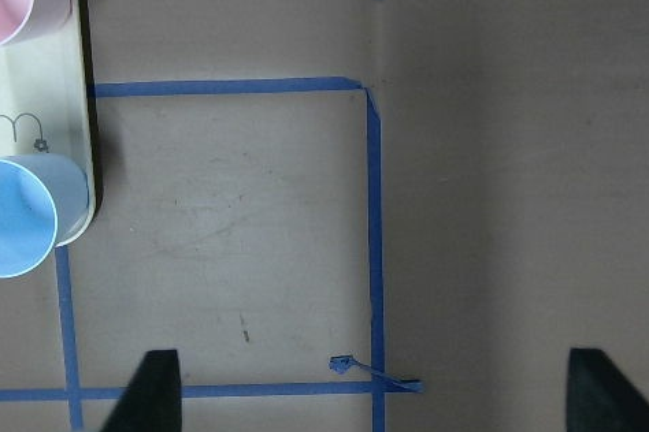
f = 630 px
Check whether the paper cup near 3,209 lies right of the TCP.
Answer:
No
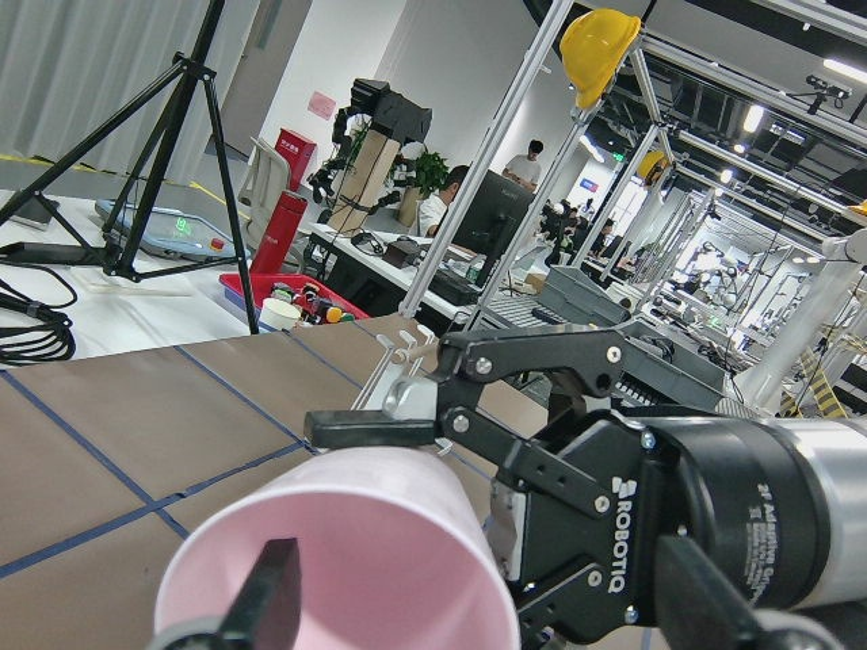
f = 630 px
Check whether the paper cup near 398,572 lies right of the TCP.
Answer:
No
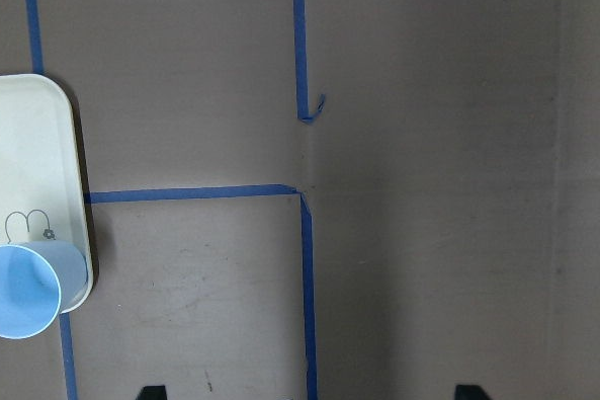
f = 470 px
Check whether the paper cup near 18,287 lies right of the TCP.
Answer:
No
